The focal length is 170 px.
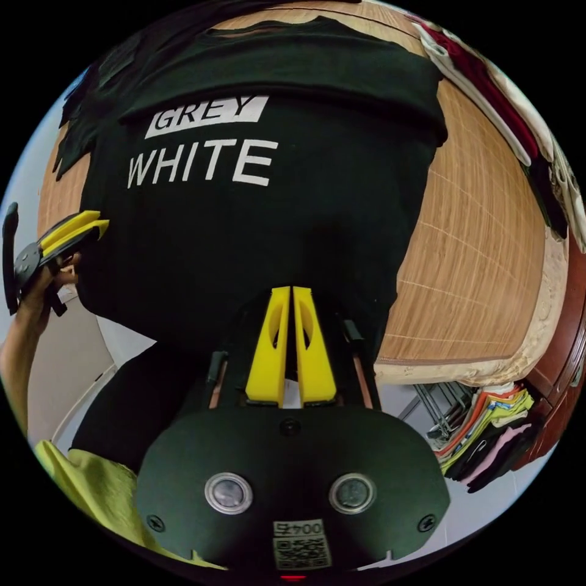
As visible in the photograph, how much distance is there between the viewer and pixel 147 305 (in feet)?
0.562

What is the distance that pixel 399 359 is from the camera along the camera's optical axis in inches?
6.91

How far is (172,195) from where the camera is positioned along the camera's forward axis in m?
0.124

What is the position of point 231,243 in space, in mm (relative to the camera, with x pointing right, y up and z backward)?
(-55, 47, -140)

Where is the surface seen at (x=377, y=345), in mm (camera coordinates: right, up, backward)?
(85, -48, -155)

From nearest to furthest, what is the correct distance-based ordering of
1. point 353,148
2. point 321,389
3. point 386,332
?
1. point 321,389
2. point 353,148
3. point 386,332

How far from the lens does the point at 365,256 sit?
0.441ft

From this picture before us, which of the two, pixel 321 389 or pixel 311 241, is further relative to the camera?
pixel 311 241

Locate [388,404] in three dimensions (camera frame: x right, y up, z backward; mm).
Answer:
(665, -751, -941)

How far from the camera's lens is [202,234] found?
0.452 ft

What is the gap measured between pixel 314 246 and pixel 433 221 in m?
0.127

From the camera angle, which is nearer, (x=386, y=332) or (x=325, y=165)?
(x=325, y=165)

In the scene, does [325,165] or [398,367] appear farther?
[398,367]

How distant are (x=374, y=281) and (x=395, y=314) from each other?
0.163 ft

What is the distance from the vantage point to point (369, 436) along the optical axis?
0.040 m

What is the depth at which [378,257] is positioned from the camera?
5.24 inches

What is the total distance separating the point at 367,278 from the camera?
141mm

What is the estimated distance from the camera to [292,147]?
108mm

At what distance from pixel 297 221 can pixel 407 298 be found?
13.1cm

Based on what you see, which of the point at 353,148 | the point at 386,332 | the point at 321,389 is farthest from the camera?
the point at 386,332

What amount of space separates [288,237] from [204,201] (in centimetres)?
8.5

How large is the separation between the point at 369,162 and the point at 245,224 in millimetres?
119

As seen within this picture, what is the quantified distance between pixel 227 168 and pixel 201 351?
0.664 ft
